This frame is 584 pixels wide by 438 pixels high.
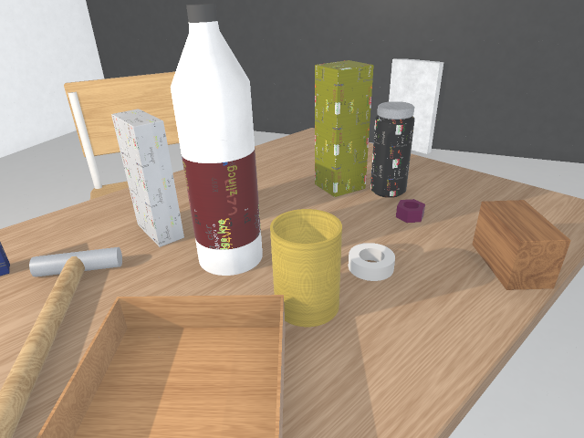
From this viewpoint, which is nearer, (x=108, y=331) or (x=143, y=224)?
(x=108, y=331)

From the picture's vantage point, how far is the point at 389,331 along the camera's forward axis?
0.441 meters

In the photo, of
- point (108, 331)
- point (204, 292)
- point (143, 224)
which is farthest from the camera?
point (143, 224)

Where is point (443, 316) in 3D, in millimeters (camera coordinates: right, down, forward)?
(166, 107, 460)

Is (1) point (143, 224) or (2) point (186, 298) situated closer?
(2) point (186, 298)

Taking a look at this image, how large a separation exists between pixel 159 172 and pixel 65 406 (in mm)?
312

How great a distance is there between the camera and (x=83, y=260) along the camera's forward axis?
53.3 centimetres

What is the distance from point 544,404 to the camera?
1241mm

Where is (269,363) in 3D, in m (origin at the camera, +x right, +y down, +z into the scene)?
(-0.022, 0.141, 0.402)

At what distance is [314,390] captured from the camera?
1.242ft

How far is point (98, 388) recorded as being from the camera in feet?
1.244

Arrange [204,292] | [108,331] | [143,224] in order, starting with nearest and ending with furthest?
[108,331], [204,292], [143,224]

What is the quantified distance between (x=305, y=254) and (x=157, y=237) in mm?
277

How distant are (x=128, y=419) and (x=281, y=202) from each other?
0.432 metres

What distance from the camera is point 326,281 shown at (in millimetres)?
425

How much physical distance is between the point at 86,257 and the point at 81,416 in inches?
9.35

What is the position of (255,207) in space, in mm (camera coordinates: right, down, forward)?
(-45, -14, 518)

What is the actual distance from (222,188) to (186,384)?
211 millimetres

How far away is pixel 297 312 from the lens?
441 millimetres

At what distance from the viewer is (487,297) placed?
48.6cm

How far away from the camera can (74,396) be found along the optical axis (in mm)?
339

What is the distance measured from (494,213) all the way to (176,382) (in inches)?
16.35

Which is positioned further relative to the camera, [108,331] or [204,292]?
[204,292]
